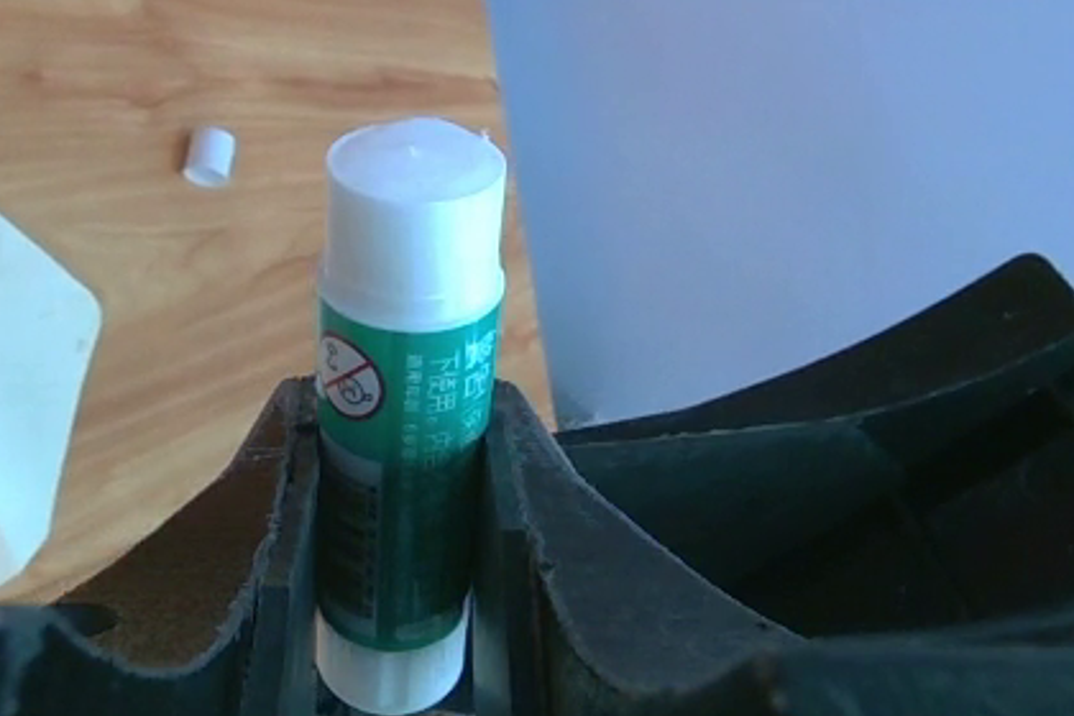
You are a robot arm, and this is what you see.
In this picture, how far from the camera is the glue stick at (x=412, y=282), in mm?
105
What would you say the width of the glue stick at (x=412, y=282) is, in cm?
2
